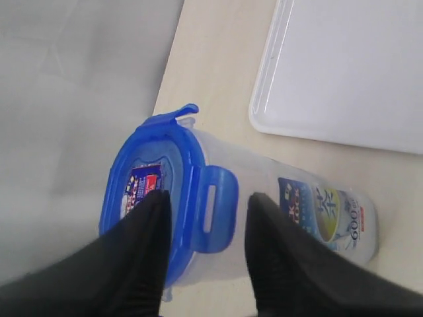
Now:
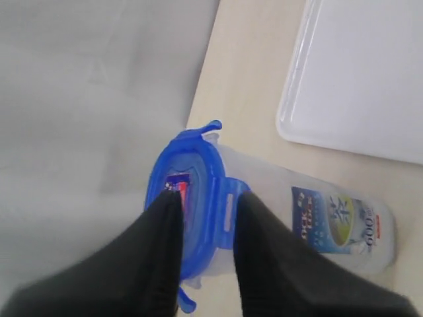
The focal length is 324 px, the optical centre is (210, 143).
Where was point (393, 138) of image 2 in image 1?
[376, 126]
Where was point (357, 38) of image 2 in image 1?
[335, 24]
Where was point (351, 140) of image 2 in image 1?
[331, 130]
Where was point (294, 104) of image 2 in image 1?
[269, 94]
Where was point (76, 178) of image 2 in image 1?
[24, 178]
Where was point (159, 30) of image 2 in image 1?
[121, 16]
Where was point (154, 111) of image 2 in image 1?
[115, 104]
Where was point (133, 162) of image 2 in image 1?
[91, 160]
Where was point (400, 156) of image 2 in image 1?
[384, 144]
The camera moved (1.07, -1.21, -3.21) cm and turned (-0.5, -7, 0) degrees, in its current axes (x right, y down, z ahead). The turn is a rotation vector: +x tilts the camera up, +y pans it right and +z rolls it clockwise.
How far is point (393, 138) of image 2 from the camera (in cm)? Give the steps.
Same point in image 1: (376, 126)
Lens distortion: small
Corrected for the turn = (376, 126) rotated by (0.5, 7, 0) degrees = (430, 122)
Disparity in x = 430 - 393 = 37 px
Pixels from centre = 430 - 210 = 220 px
Depth = (focal length * move right - pixels from centre * move ahead) / disparity = (324 * 1.07 - 220 * (-3.21)) / 37 = (346.68 - (-706.2)) / 37 = 1052.88 / 37 = 28.5 cm
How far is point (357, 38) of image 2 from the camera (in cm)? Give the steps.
Same point in image 1: (335, 24)
Lens distortion: small
Corrected for the turn = (335, 24) rotated by (0.5, 7, 0) degrees = (384, 14)
Disparity in x = 384 - 357 = 27 px
Pixels from centre = 384 - 210 = 174 px
Depth = (focal length * move right - pixels from centre * move ahead) / disparity = (324 * 1.07 - 174 * (-3.21)) / 27 = (346.68 - (-558.54)) / 27 = 905.22 / 27 = 33.5 cm
